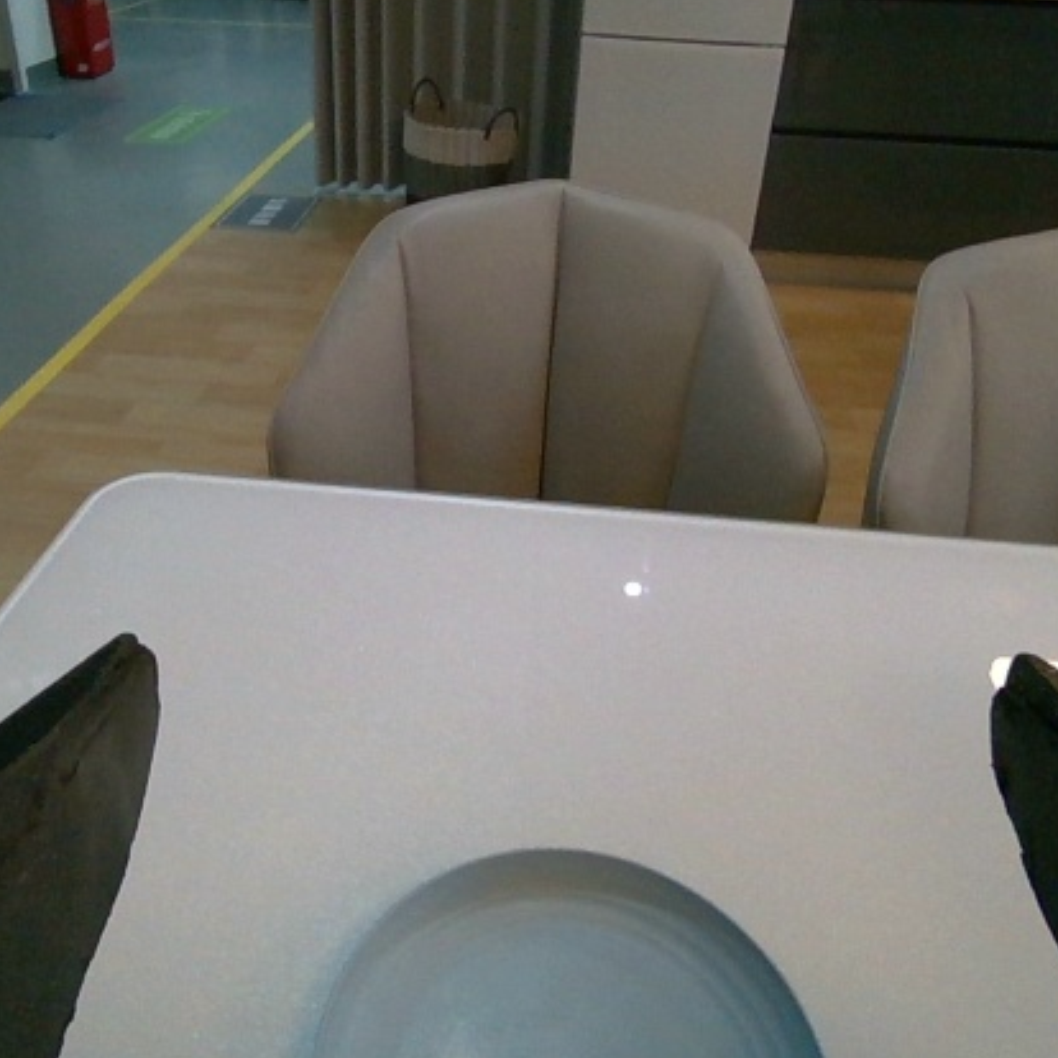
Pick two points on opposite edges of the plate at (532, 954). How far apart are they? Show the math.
Actual size ~ 17.6 cm
Edges: (351, 957), (765, 957)
Apparent size = 765 - 351 = 414 px
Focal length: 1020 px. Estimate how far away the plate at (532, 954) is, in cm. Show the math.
Depth = focal length * actual size / apparent size = 1020 * 17.6 / 414 = 43.4 cm
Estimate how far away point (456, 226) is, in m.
0.890
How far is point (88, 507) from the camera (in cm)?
77.8
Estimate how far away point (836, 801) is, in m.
0.536
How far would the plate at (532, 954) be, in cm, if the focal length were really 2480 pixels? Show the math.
Depth = focal length * actual size / apparent size = 2480 * 17.6 / 414 = 105.4 cm
